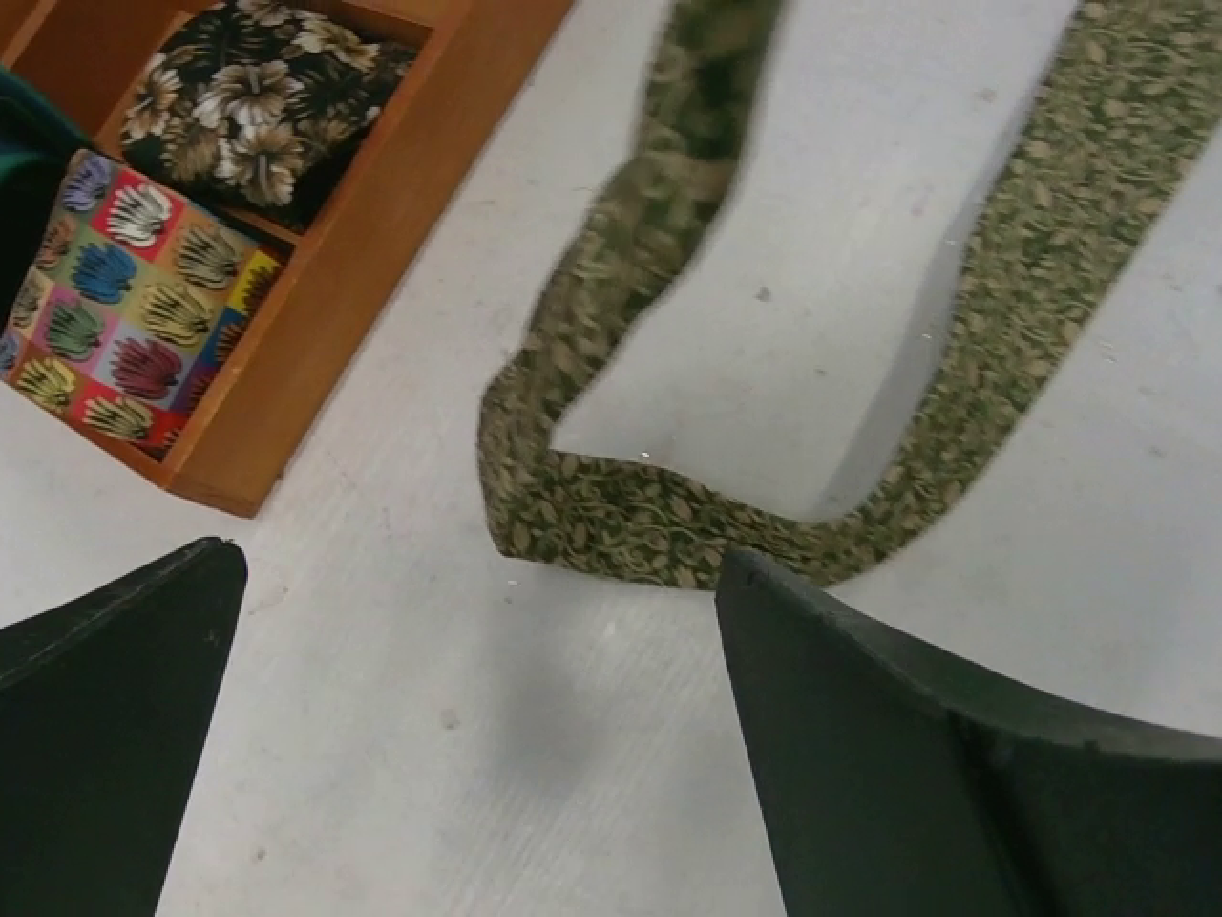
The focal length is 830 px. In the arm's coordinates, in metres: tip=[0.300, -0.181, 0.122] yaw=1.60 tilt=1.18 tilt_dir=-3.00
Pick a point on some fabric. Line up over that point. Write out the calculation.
Fabric: pixel (151, 277)
Spot straight below the gripper: (588, 623)
Error right in the image ~ -0.109 m
Error up in the image ~ 0.092 m
Image right, in the arm's axes = (cos(yaw), sin(yaw)) = (cos(1.60), sin(1.60)) = (-0.029, 1.000)
Image up, in the arm's axes = (-sin(yaw), cos(yaw)) = (-1.000, -0.029)
Move = error right * image right + error up * image up = -0.109 * (-0.029, 1.000) + 0.092 * (-1.000, -0.029) = (-0.089, -0.112) m
Target = tip + move = (0.300, -0.181) + (-0.089, -0.112) = (0.211, -0.293) m
Distance to move = sqrt((-0.089)**2 + (-0.112)**2) = 0.143 m
Lined up to begin with (within 0.02 m)? 0.143 >= 0.02, so no
